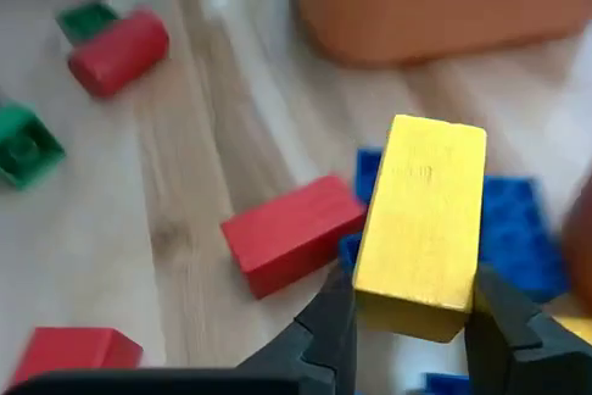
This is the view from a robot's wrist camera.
[request] Suppose a toy car drives from the yellow block at x=415, y=267 straight to the photo's left side. Does it have to cross the middle of the photo? Format: JSON
[reply] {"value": "yes"}
[request] If air were blown at the yellow block at x=415, y=267 from the outside inward toward the photo's middle, which way would the yellow block at x=415, y=267 be pushed, left or right? Format: JSON
[reply] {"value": "left"}
[request] Should the photographer's focus distance for the yellow block at x=415, y=267 be set nearer or farther compared with that for the red block at x=283, y=235? Format: JSON
[reply] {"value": "nearer"}
[request] If the yellow block at x=415, y=267 and the red block at x=283, y=235 were lined up directly in front of the lens without changing how far each is from it, which would be at least partly hidden, the red block at x=283, y=235 or the yellow block at x=415, y=267? Format: JSON
[reply] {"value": "the red block"}
